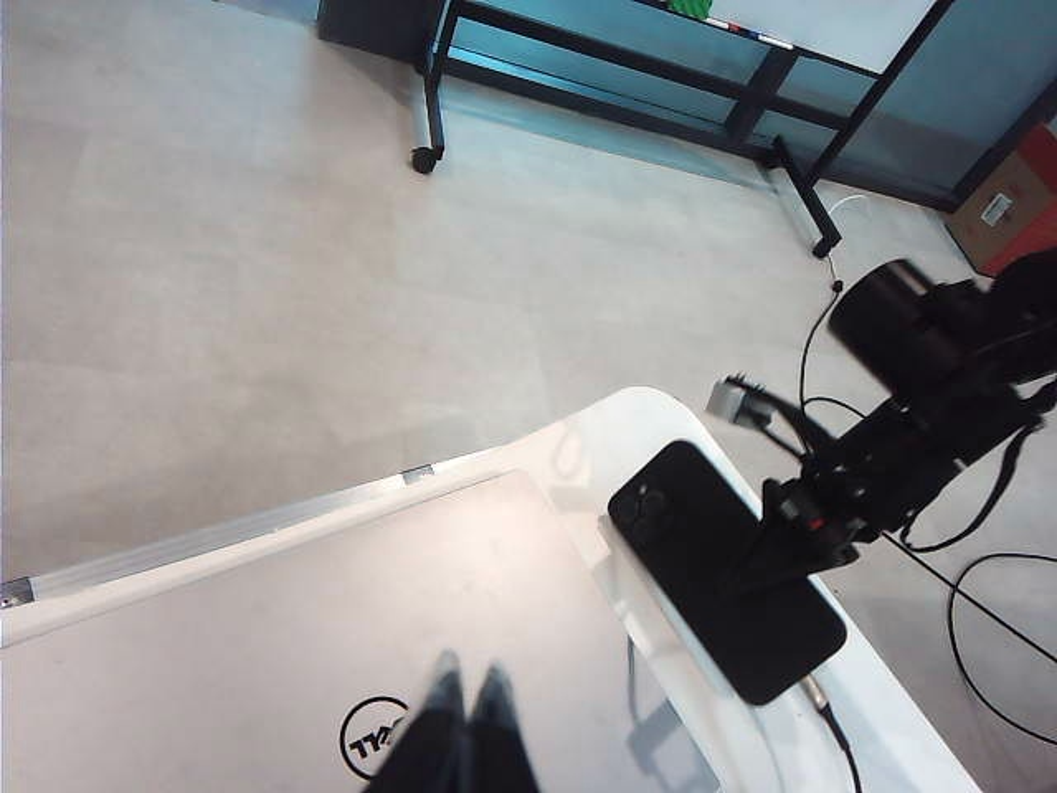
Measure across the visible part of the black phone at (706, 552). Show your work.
True size ≈ 16.7 cm
Edges: (641, 471), (804, 674)
Apparent size = √((804 − 641)² + (674 − 471)²) = 260 px
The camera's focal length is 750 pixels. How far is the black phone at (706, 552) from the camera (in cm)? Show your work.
Depth = focal length × true size ÷ apparent size = 750 × 16.7 ÷ 260 = 48.2 cm
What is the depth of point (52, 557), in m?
1.02
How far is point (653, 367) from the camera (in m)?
1.73
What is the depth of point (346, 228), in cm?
163.6
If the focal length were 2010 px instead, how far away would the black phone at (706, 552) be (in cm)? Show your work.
Depth = focal length × true size ÷ apparent size = 2010 × 16.7 ÷ 260 = 129.1 cm
